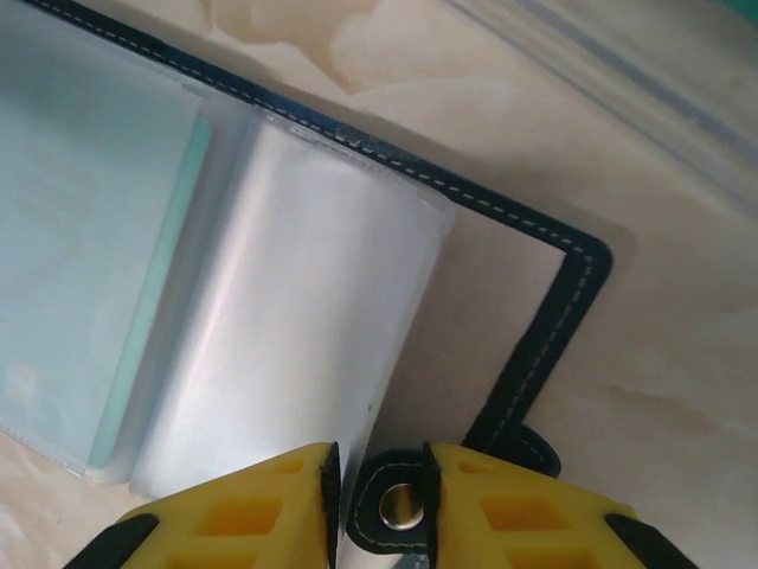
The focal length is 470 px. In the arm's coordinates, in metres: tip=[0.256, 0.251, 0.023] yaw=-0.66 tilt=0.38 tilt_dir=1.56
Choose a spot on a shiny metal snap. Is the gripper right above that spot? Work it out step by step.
Shiny metal snap: at (399, 506)
Going straight down, the gripper lands at: (391, 444)
Error right in the picture: about 0.003 m
Error up in the picture: about -0.012 m
Picture right, in the arm's axes = (cos(yaw), sin(yaw)) = (cos(-0.66), sin(-0.66)) = (0.790, -0.613)
Picture up, in the arm's axes = (-sin(yaw), cos(yaw)) = (0.613, 0.790)
Move = error right * picture right + error up * picture up = 0.003 * (0.790, -0.613) + (-0.012) * (0.613, 0.790) = (-0.005, -0.011) m
New position = tip + move = (0.256, 0.251) + (-0.005, -0.011) = (0.251, 0.240) m
Distance to move = sqrt((-0.005)^2 + (-0.011)^2) = 0.012 m
Lined up (within 0.02 m)? 0.012 < 0.02, so yes
